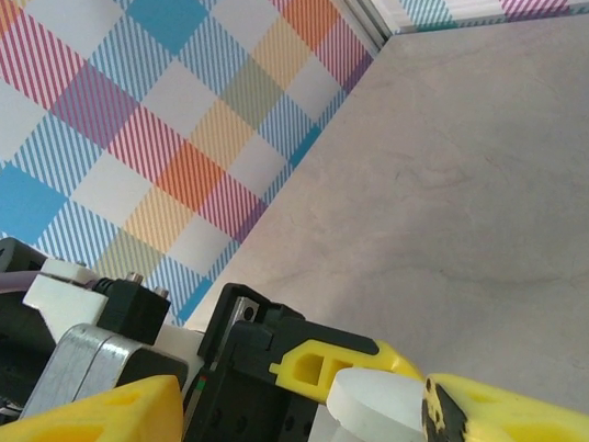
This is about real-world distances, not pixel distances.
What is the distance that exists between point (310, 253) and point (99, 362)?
1.608 feet

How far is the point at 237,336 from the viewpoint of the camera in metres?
0.17

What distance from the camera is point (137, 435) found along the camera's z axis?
2.69 inches

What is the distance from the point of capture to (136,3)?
61.2cm

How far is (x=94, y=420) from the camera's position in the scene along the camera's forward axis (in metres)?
0.07

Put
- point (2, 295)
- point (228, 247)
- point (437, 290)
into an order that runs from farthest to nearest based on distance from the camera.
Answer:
point (228, 247) > point (437, 290) > point (2, 295)

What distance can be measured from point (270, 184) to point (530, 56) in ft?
1.47

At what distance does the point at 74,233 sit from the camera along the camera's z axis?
0.65 meters

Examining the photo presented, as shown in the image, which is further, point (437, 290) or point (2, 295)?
point (437, 290)

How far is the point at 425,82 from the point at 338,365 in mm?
574

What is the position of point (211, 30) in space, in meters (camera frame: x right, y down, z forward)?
(-0.129, -0.294, 0.672)

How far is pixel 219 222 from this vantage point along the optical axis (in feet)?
2.51

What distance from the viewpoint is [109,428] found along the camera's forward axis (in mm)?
67

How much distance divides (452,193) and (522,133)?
0.10m

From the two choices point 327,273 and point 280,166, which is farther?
point 280,166

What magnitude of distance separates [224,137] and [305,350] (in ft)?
2.02

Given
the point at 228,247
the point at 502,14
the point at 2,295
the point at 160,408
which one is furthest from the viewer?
the point at 228,247

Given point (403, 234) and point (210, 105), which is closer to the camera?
point (403, 234)

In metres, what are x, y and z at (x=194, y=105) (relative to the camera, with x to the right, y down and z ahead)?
(-0.158, -0.182, 0.689)

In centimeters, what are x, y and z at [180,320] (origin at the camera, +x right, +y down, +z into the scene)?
(-20.7, 18.1, 77.5)

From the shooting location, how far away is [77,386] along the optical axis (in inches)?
4.29

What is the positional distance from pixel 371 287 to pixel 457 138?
0.21m

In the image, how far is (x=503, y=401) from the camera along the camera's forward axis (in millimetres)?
74
